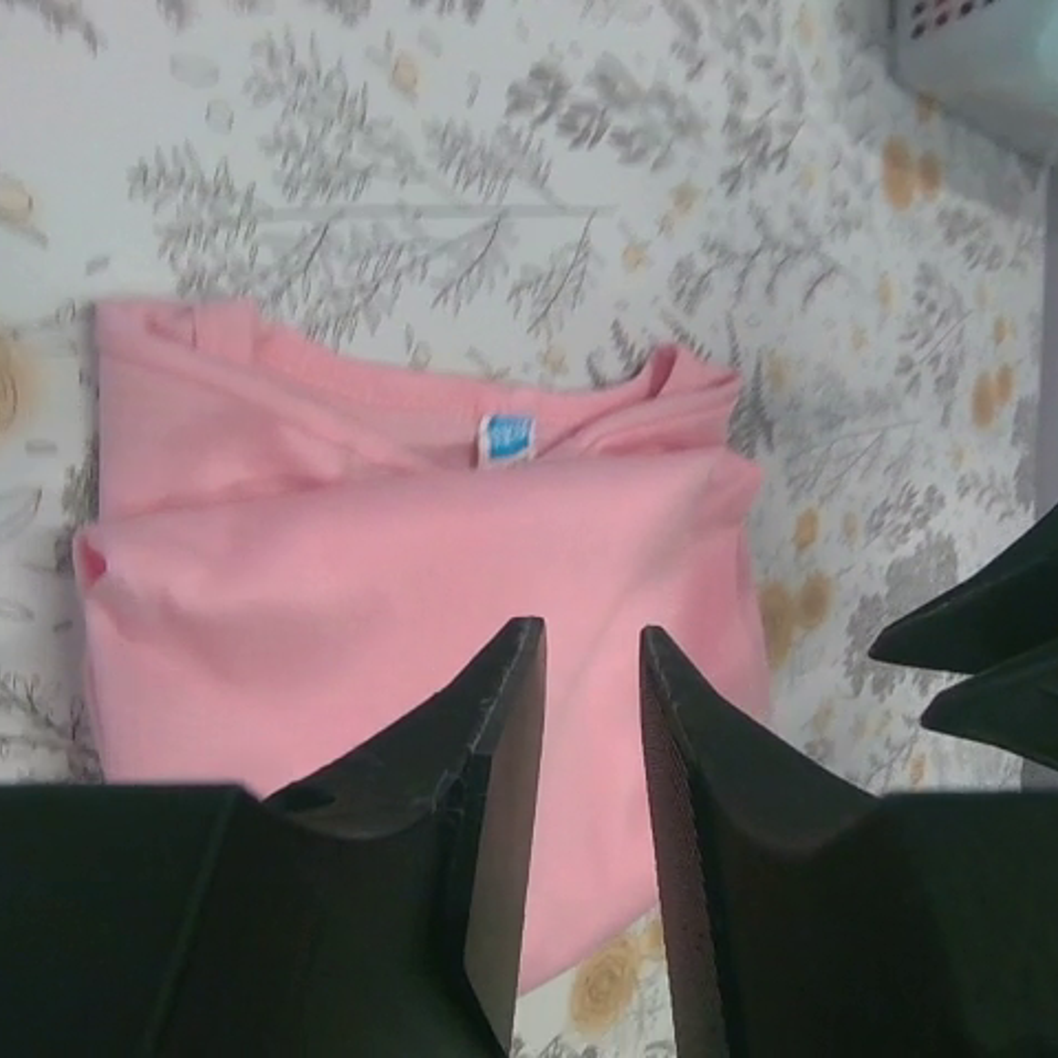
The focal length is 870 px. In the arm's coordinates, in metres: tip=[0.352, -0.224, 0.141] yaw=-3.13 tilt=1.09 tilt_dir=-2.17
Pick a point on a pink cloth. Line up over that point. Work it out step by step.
Pink cloth: at (305, 552)
Going straight down, the gripper lands at: (294, 590)
Gap right in the image ≈ 0.003 m
Gap up in the image ≈ 0.010 m
Image right, in the arm's axes = (cos(yaw), sin(yaw)) = (cos(-3.13), sin(-3.13)) = (-1.000, -0.012)
Image up, in the arm's axes = (-sin(yaw), cos(yaw)) = (0.012, -1.000)
Move = gap right * image right + gap up * image up = 0.003 * (-1.000, -0.012) + 0.010 * (0.012, -1.000) = (-0.003, -0.010) m
New position = tip + move = (0.352, -0.224) + (-0.003, -0.010) = (0.349, -0.234) m
Length of the move = sqrt((-0.003)^2 + (-0.010)^2) = 0.010 m
Already lined up (within 0.02 m)? 0.010 < 0.02, so yes
